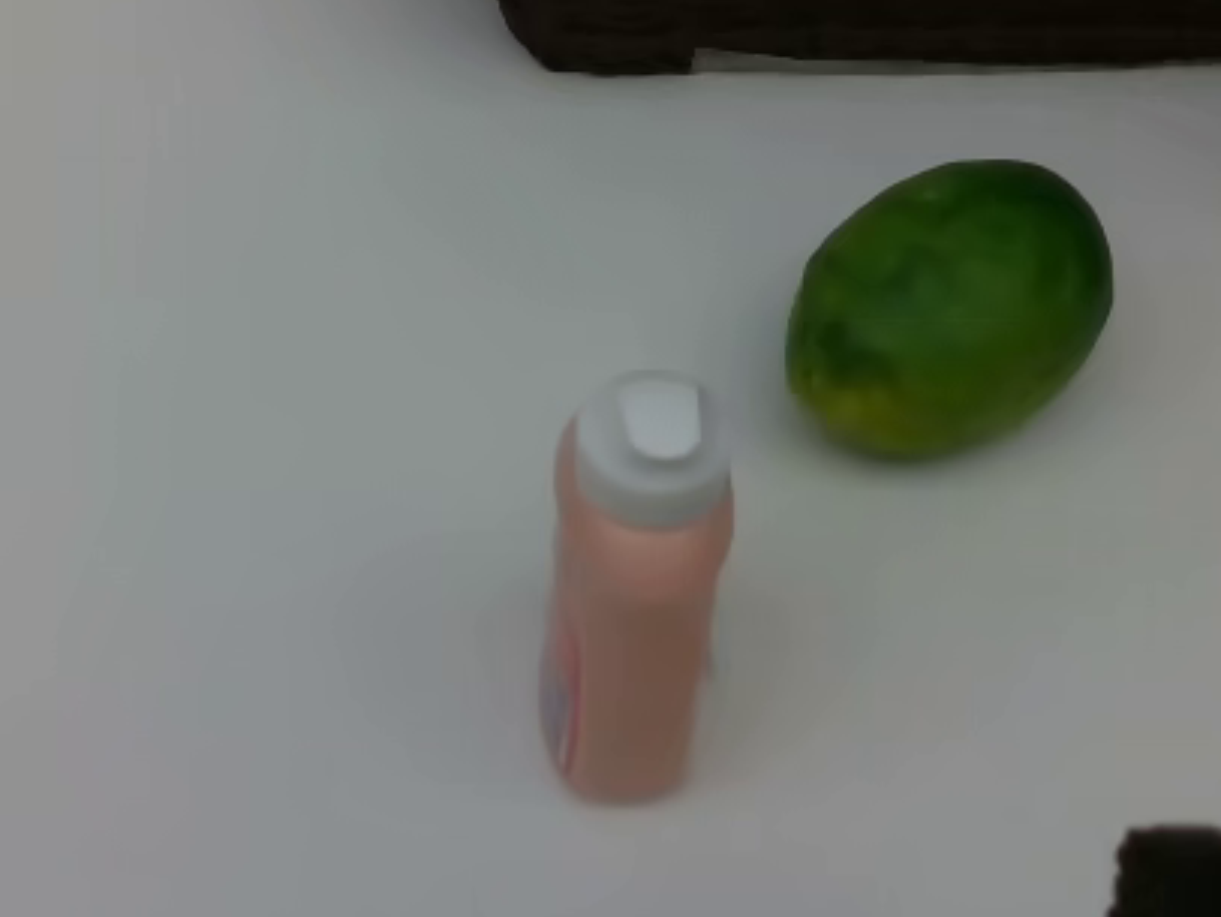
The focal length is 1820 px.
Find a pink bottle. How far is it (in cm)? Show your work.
Position in the image: (636, 596)
Edges: (555, 582), (717, 594)
Apparent span = sqrt((717 - 555)^2 + (594 - 582)^2) = 162 px
Actual span ≈ 3.1 cm
Depth = focal length * actual span / apparent span = 1820 * 3.1 / 162 = 34.8 cm
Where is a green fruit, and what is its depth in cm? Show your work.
Position in the image: (948, 308)
Edges: (811, 419), (1084, 201)
Apparent span = sqrt((1084 - 811)^2 + (419 - 201)^2) = 349 px
Actual span ≈ 7.9 cm
Depth = focal length * actual span / apparent span = 1820 * 7.9 / 349 = 41.2 cm
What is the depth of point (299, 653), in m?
0.42
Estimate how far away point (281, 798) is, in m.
0.40
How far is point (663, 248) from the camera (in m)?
0.50
